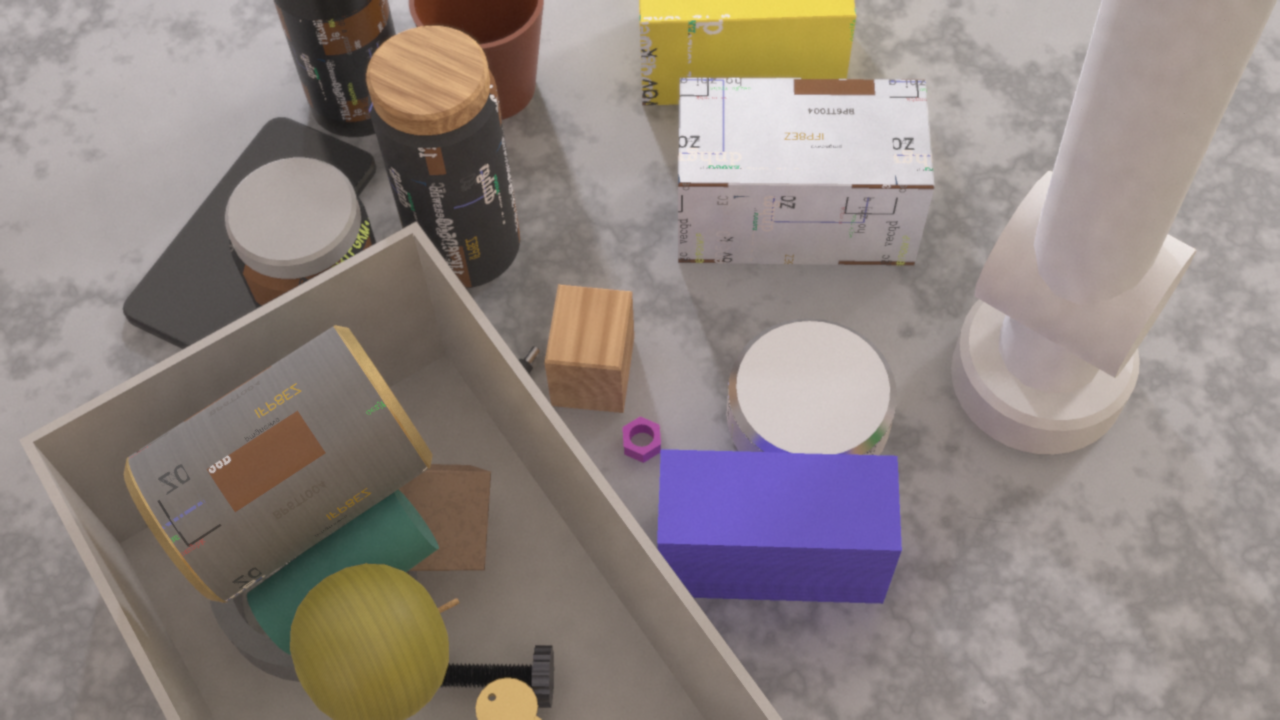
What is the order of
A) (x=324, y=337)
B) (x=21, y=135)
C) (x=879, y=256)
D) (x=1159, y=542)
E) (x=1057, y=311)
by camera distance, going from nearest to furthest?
(x=324, y=337) → (x=1057, y=311) → (x=1159, y=542) → (x=879, y=256) → (x=21, y=135)

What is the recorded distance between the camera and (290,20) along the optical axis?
80.1 cm

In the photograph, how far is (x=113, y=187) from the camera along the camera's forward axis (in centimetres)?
86.7

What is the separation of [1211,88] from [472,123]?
0.344 meters

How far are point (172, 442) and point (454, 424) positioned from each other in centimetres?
19.3

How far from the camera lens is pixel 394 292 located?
731 millimetres

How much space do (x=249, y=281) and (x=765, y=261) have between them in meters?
0.280

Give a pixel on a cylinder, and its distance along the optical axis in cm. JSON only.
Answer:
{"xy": [345, 547], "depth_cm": 64.6}

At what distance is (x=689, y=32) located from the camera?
2.729 feet

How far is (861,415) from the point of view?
29.38 inches

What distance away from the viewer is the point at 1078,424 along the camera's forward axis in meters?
0.744

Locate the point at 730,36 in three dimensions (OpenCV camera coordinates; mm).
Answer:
(50, -180, 836)

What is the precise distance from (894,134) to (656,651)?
292mm

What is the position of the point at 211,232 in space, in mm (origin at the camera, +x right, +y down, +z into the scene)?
(-240, -71, 840)

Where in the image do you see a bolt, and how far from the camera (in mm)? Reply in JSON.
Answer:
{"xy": [525, 674], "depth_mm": 699}

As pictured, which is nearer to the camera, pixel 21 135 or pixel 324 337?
pixel 324 337

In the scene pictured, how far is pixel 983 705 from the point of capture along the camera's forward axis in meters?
0.710

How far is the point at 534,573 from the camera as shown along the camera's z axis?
0.743m

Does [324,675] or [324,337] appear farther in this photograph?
[324,337]
